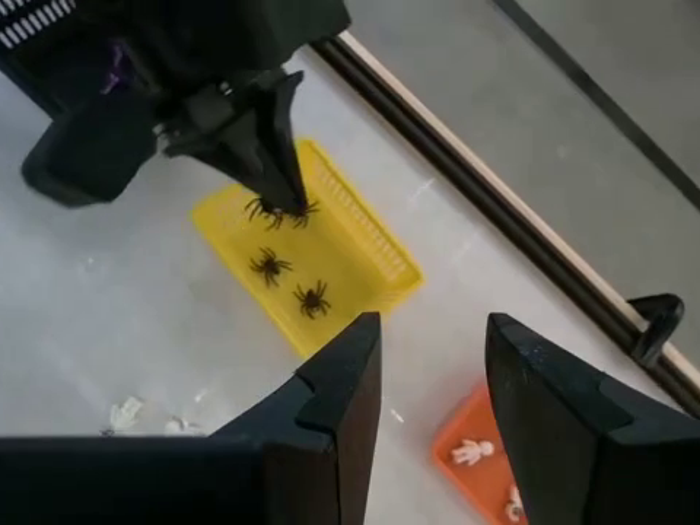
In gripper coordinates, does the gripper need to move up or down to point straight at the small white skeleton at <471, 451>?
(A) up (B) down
B
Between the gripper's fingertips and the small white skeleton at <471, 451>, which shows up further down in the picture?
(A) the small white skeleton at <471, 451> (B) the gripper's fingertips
A
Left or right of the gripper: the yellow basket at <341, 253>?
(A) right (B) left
B
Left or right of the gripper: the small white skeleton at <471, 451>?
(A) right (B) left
A
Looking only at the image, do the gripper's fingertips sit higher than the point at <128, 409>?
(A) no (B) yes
B
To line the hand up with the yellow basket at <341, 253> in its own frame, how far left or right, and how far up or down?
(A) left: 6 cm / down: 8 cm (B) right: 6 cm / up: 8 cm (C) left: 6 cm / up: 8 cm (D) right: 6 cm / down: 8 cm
A
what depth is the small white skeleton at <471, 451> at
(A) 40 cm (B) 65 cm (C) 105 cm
A
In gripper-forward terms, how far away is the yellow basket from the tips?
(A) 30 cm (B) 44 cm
A
